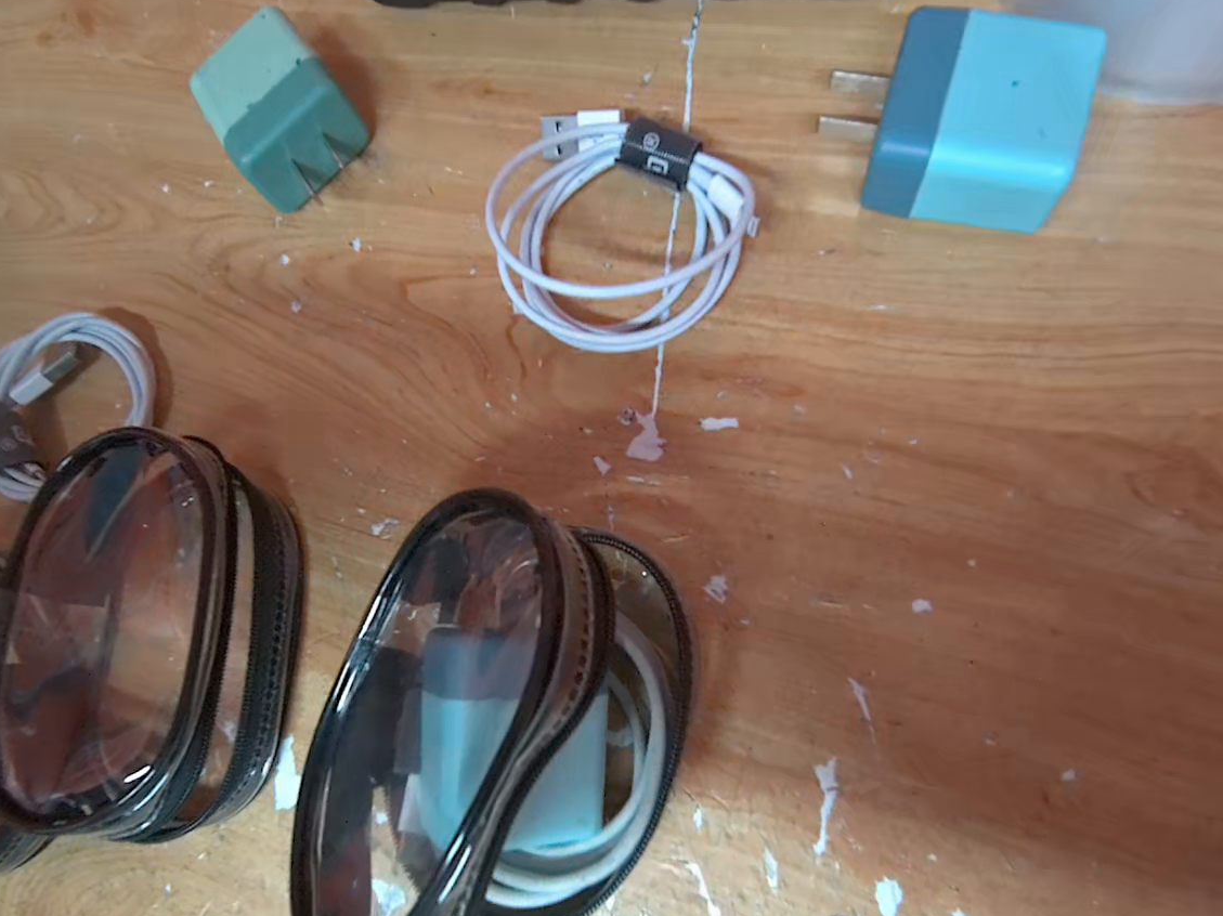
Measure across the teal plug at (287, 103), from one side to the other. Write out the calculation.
Physical size ~ 4.0 cm
Edges: (226, 152), (327, 72)
Size in the image = sqrt((327 - 226)**2 + (152 - 72)**2) = 129 px
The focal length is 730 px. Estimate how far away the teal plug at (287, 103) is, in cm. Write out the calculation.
Distance from the camera = focal length * physical size / size in the image = 730 * 4.0 / 129 = 22.6 cm
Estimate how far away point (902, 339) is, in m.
0.198
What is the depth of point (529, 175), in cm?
23.6
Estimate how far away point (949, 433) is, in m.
0.191
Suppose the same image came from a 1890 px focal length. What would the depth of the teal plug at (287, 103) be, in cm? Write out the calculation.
Distance from the camera = focal length * physical size / size in the image = 1890 * 4.0 / 129 = 58.6 cm
